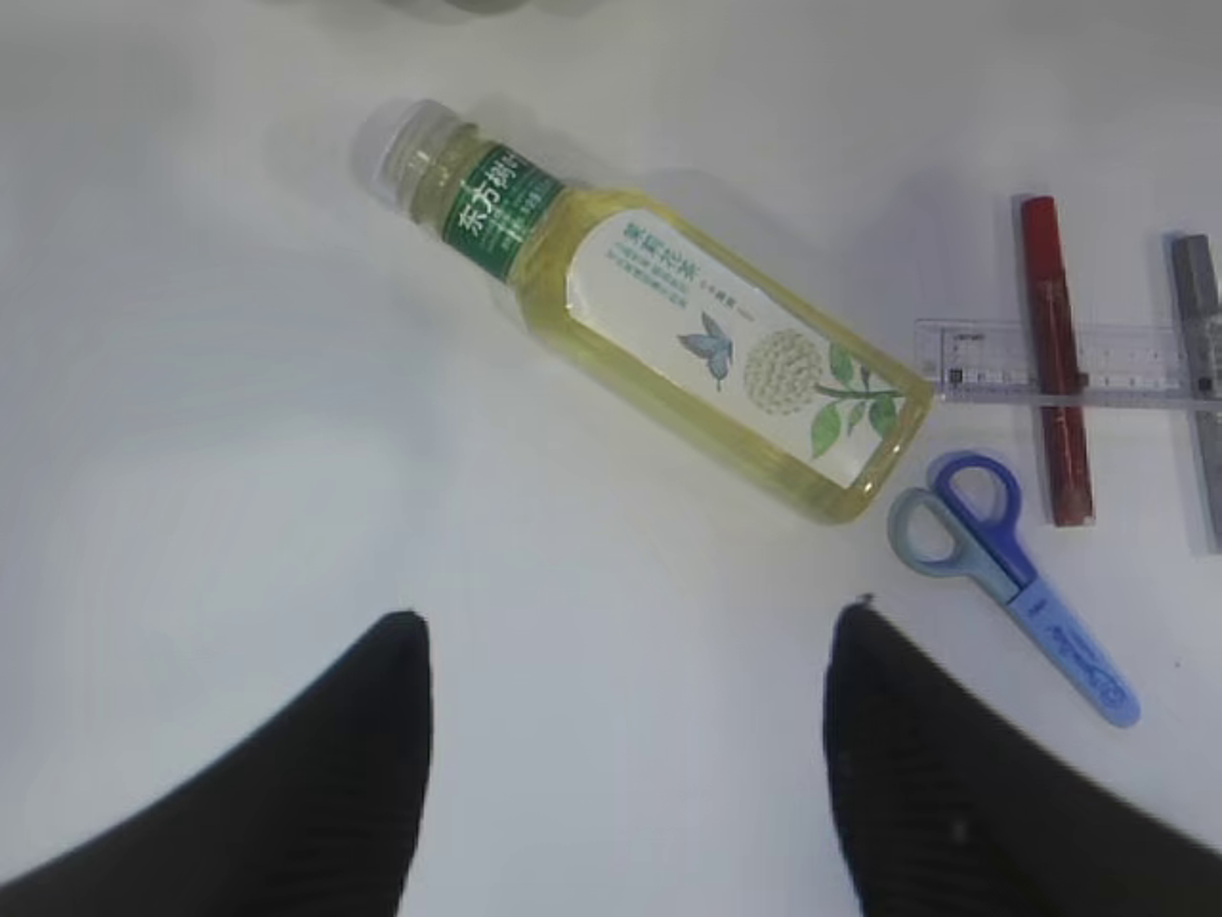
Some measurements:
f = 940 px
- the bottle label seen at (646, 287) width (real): 0.041 meters.
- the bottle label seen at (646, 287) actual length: 0.119 meters.
